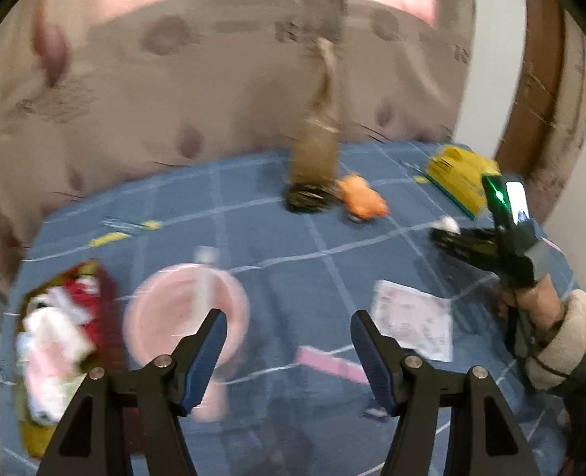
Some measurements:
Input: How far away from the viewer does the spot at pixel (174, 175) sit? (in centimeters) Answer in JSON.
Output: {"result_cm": 43.4}
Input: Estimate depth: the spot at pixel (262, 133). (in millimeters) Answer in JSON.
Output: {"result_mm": 467}
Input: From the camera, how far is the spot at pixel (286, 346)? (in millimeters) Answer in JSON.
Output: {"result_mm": 217}
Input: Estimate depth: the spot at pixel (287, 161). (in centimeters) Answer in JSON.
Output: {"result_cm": 46.6}
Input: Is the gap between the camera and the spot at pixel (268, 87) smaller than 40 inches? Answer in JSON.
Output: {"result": true}
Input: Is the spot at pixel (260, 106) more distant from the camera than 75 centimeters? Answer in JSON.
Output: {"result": false}
